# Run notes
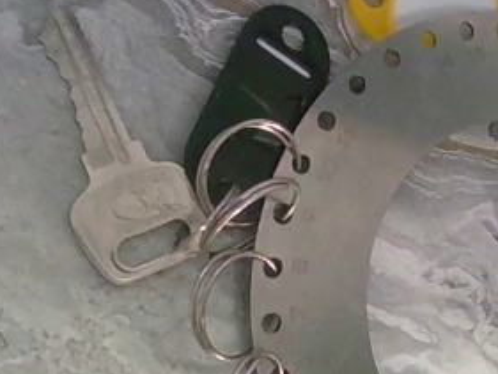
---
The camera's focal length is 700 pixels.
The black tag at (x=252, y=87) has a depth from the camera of 149 millimeters.
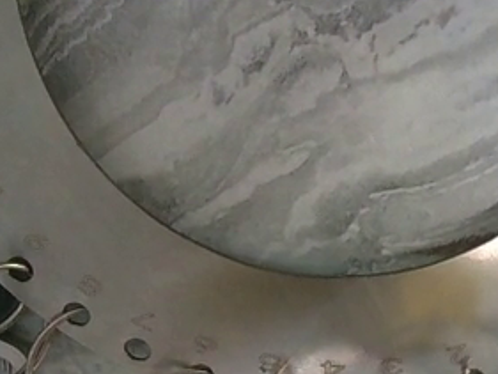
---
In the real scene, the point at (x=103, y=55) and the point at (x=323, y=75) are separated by 32 millimeters, point to point.
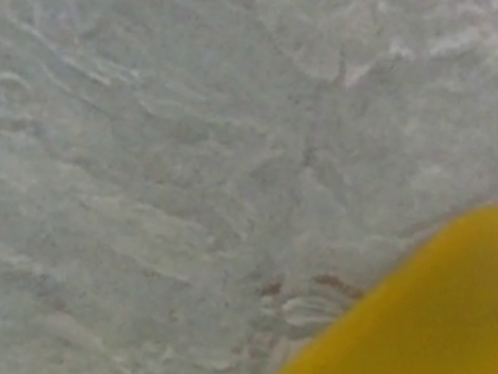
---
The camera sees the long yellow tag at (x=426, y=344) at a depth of 89 millimeters.
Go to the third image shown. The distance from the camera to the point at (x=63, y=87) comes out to 86 millimeters.
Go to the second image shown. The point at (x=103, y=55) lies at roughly 106 millimeters from the camera.
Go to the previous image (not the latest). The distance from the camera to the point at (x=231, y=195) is 110 millimeters.
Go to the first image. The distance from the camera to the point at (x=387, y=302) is 157 millimeters.
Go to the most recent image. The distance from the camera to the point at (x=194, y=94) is 87 millimeters.
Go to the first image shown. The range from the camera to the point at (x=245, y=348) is 143 millimeters.
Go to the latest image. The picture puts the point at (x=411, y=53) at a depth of 88 millimeters.
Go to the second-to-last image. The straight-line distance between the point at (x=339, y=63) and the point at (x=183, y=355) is 54 millimeters.
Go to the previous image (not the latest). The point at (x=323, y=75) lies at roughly 102 millimeters from the camera.
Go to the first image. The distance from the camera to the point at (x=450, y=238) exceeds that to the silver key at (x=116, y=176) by 28 millimeters.
